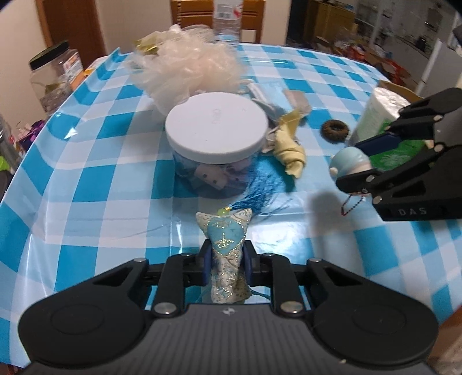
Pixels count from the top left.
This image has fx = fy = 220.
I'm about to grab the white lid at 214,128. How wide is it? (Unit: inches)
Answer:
3.7 in
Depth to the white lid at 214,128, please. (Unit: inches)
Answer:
7.4 in
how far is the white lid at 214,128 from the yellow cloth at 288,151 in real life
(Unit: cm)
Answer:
9.8 cm
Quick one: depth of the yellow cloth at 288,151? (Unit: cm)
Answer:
24.0 cm
